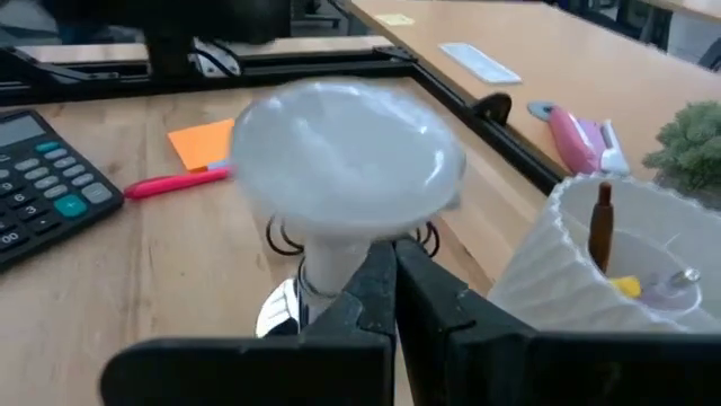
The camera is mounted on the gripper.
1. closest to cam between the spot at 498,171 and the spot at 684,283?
The spot at 684,283.
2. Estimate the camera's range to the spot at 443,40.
77.1 centimetres.
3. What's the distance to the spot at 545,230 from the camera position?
19.6 centimetres.
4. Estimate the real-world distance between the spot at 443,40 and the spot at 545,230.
67.9 centimetres.
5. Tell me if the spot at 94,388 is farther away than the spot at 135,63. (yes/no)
No.
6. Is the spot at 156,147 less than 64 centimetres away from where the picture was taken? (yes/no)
Yes.
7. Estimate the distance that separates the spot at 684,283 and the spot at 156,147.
43.5 centimetres.
